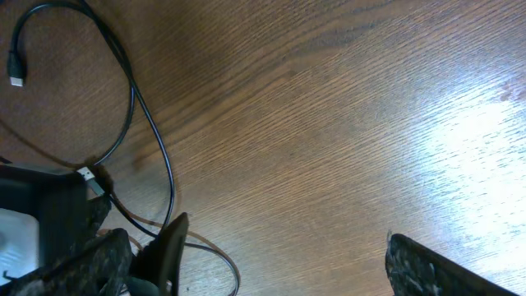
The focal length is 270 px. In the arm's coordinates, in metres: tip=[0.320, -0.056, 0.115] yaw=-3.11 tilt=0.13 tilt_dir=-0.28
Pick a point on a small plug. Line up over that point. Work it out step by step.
Small plug: pixel (15, 67)
Going straight down, the gripper lands at: (281, 133)
Offset right in the picture ~ -0.217 m
Offset up in the picture ~ 0.047 m
Picture right, in the arm's axes = (cos(yaw), sin(yaw)) = (cos(-3.11), sin(-3.11)) = (-1.000, -0.032)
Picture up, in the arm's axes = (-sin(yaw), cos(yaw)) = (0.032, -1.000)
Move = offset right * picture right + offset up * picture up = -0.217 * (-1.000, -0.032) + 0.047 * (0.032, -1.000) = (0.219, -0.040) m
New position = tip + move = (0.320, -0.056) + (0.219, -0.040) = (0.539, -0.096) m
Length of the move = sqrt(0.219**2 + (-0.040)**2) = 0.223 m
Already lined up (within 0.02 m)? 0.223 >= 0.02, so no
